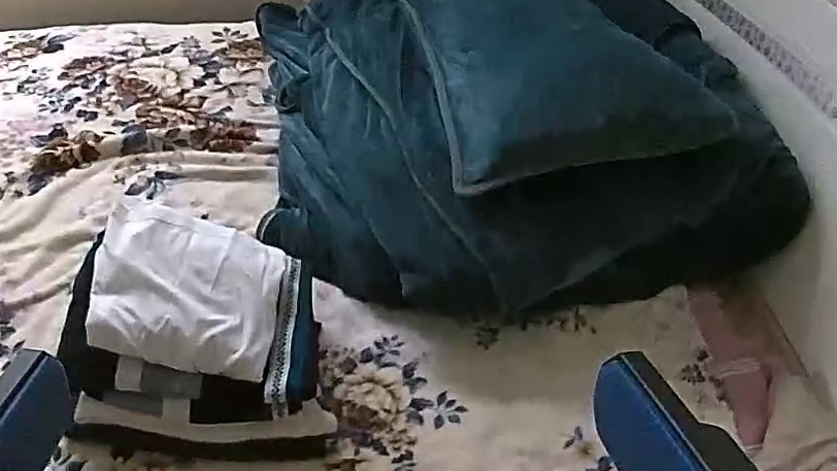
- please estimate depth for the dark teal garment seen at (x=371, y=210)
In metres, please. Round it. Return JSON.
- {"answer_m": 0.89}
- Does the white garment seen at (x=188, y=294) measure less than 0.3 m from side to side? Return JSON.
- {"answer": true}
- Please compute the straight-line distance between the cloth seen at (x=96, y=373) and the dark teal garment seen at (x=371, y=210). In metres, please. Round it. Return JSON.
- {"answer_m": 0.43}
